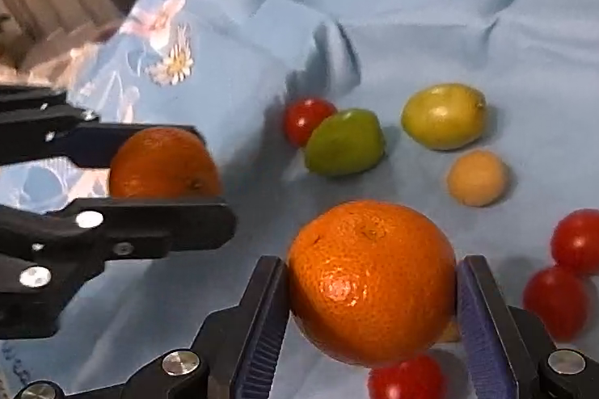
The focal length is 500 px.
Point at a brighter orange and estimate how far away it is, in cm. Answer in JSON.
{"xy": [372, 280], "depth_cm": 10.8}
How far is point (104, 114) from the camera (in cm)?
39.1
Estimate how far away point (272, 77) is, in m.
0.30
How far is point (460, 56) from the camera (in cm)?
29.4
